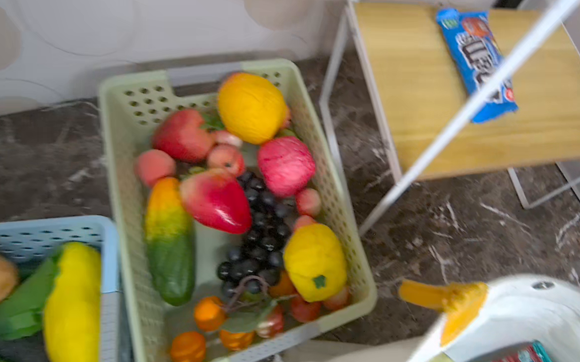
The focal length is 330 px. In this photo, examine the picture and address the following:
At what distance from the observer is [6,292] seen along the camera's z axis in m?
0.329

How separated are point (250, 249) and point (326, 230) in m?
0.088

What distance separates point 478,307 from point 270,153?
0.867 ft

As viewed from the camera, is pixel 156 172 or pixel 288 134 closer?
pixel 156 172

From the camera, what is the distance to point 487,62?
31.3 cm

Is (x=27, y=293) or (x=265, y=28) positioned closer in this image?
(x=27, y=293)

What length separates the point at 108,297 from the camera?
0.298 m

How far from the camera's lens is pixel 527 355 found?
275mm

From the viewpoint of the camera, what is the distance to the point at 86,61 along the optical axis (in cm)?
45.6

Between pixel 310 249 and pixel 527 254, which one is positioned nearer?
pixel 310 249

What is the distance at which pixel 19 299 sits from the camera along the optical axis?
1.076 ft

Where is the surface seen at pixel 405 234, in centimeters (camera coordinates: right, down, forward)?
(15.7, 6.8, 42.8)

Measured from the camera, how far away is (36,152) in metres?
0.442

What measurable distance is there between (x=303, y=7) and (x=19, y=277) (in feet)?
1.423

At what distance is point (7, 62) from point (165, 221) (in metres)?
0.244

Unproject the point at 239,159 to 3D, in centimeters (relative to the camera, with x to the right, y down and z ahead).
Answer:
(-5.6, -2.3, 41.6)

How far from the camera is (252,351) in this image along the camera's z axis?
0.938ft

